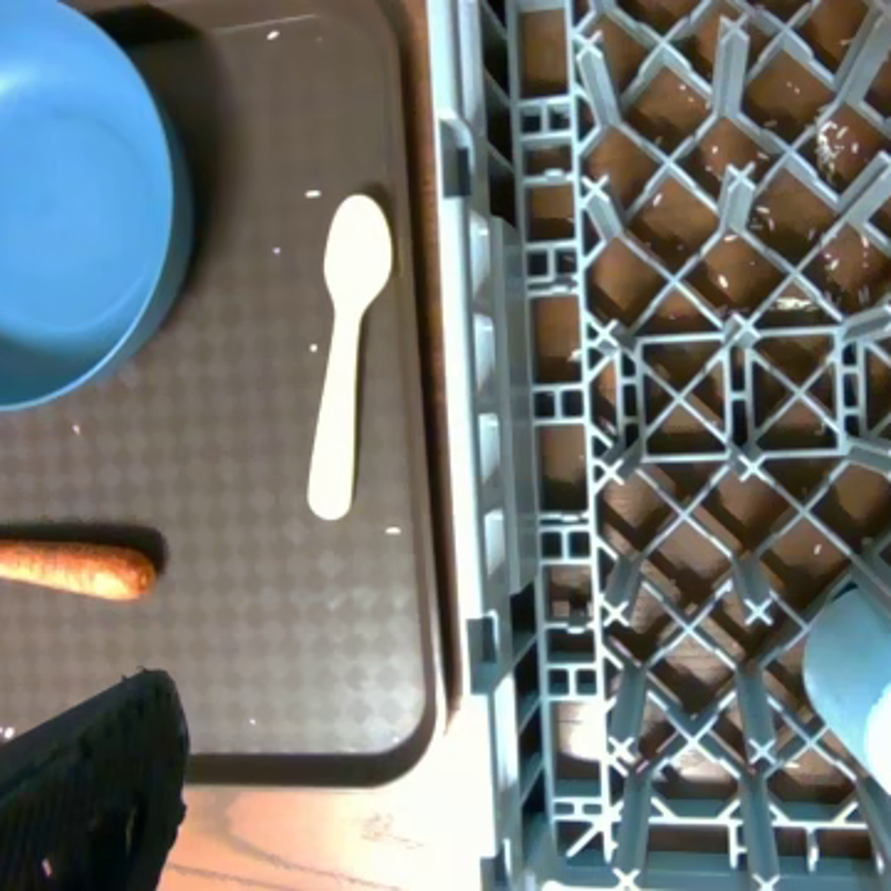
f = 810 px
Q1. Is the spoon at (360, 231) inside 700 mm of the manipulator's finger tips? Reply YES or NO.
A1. YES.

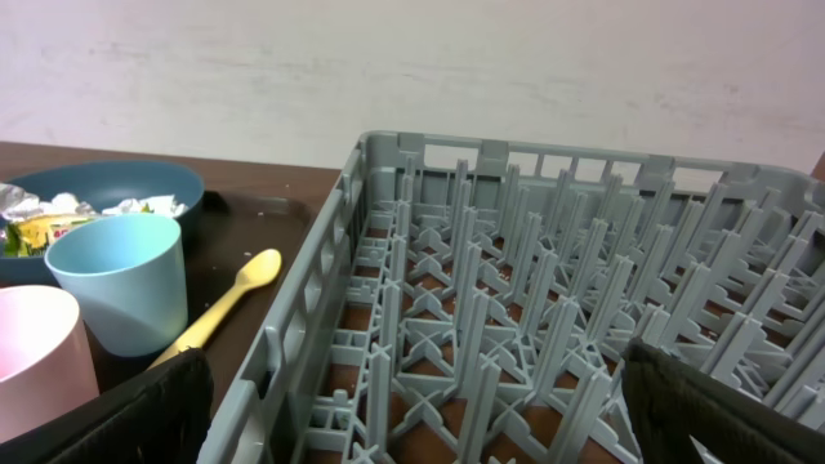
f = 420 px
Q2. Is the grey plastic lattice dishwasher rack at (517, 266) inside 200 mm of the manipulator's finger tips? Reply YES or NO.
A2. NO.

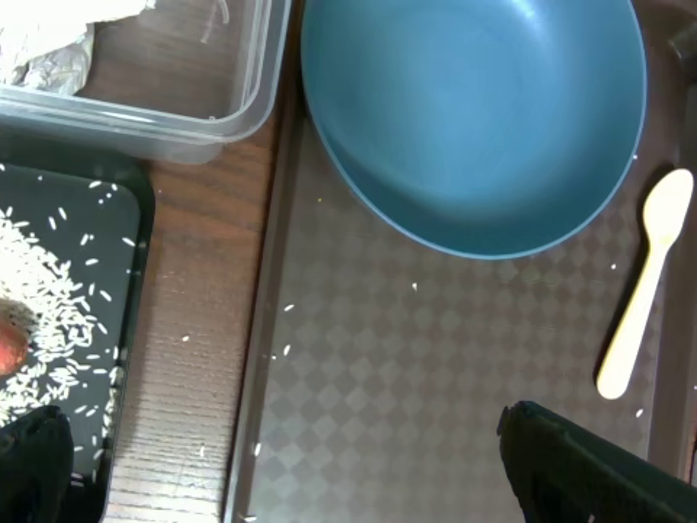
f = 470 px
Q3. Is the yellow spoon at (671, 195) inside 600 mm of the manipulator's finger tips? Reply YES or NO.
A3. YES.

